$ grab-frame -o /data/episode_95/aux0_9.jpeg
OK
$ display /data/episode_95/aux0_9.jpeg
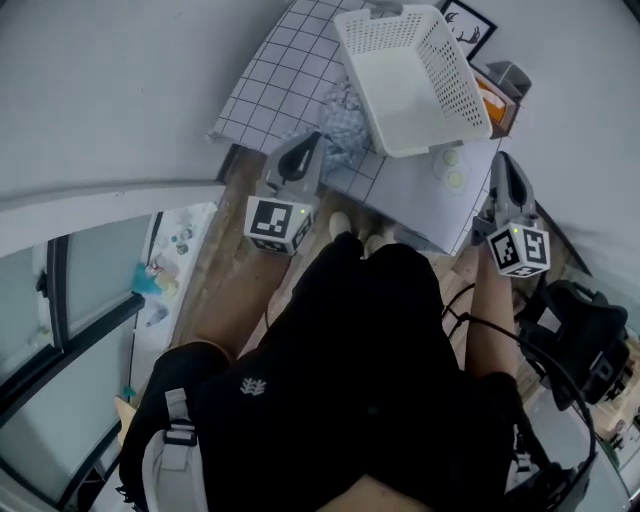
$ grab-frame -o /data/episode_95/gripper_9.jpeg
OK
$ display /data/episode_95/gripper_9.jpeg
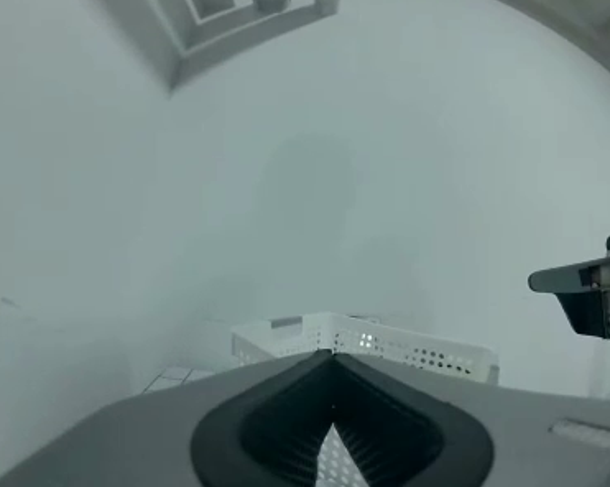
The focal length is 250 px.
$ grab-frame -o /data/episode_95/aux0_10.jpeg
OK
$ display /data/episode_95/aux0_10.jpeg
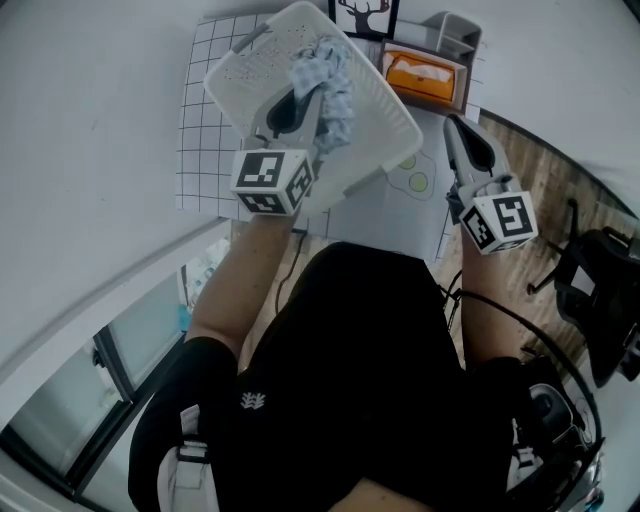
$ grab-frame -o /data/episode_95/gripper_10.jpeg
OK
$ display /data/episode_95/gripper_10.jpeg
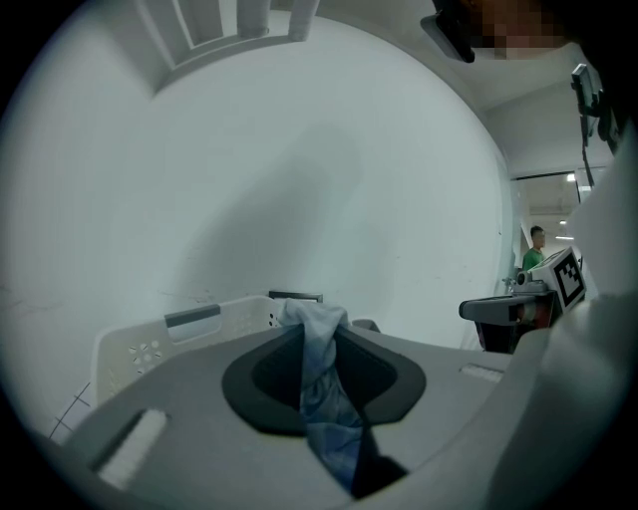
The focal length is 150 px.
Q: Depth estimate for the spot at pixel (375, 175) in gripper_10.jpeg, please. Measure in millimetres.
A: 467 mm.
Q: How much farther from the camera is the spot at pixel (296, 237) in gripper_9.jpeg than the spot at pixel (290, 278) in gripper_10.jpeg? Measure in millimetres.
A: 283 mm.
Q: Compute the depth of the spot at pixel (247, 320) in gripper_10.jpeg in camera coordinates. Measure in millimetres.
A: 251 mm.
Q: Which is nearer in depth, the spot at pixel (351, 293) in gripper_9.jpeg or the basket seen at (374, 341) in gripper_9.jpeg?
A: The basket seen at (374, 341) in gripper_9.jpeg.
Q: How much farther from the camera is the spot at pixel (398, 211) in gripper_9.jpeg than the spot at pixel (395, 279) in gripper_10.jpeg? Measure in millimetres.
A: 192 mm.
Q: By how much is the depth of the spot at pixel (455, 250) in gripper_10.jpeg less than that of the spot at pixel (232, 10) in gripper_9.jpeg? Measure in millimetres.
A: 162 mm.
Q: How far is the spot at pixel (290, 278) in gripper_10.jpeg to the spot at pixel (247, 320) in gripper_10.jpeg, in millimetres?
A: 189 mm.
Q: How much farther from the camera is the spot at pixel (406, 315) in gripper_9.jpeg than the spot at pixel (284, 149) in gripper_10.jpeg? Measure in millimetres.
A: 296 mm.
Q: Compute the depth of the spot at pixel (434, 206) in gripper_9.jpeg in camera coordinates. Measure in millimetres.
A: 708 mm.
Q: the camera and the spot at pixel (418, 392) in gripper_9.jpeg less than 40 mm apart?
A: Nope.
